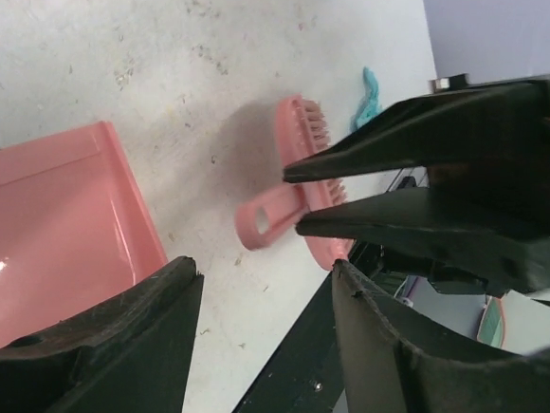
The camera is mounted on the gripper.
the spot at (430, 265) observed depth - 419 mm
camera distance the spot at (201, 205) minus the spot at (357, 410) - 191 mm
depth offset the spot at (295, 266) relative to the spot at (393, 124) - 179 mm
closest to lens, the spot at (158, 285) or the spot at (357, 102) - the spot at (158, 285)
